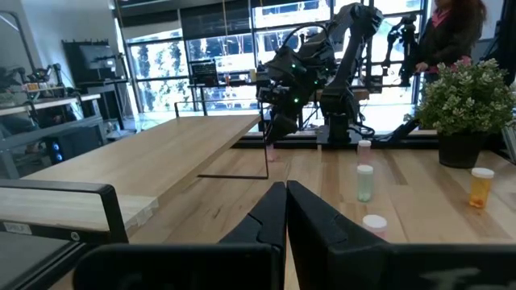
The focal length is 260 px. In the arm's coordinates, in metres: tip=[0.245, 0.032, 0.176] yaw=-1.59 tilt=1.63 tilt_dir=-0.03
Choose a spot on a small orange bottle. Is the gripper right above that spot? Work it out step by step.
Small orange bottle: pixel (482, 174)
Spot straight below the gripper: below the picture
Offset right in the picture ≈ 0.328 m
Offset up in the picture ≈ 0.274 m
Picture right, in the arm's axes = (cos(yaw), sin(yaw)) = (cos(-1.59), sin(-1.59)) = (-0.019, -1.000)
Picture up, in the arm's axes = (-sin(yaw), cos(yaw)) = (1.000, -0.019)
Move = offset right × picture right + offset up × picture up = 0.328 × (-0.019, -1.000) + 0.274 × (1.000, -0.019) = (0.268, -0.333) m
Goal = tip + move = (0.245, 0.032) + (0.268, -0.333) = (0.513, -0.301) m
Length of the move = √(0.268² + (-0.333)²) = 0.427 m
Lined up (within 0.02 m)? 0.427 ≥ 0.02, so no
